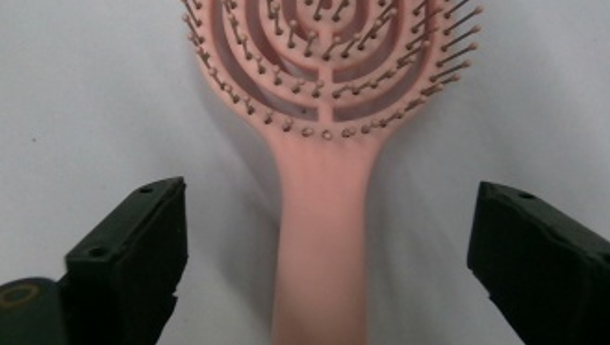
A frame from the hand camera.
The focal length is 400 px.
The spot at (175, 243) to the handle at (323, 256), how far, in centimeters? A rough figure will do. 3 centimeters
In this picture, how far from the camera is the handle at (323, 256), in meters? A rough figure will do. 0.10 meters
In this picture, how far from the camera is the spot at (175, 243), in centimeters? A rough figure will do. 8 centimeters
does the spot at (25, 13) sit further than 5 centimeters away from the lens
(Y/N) Y
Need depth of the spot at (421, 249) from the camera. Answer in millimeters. 118 millimeters
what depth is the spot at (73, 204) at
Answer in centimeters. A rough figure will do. 11 centimeters
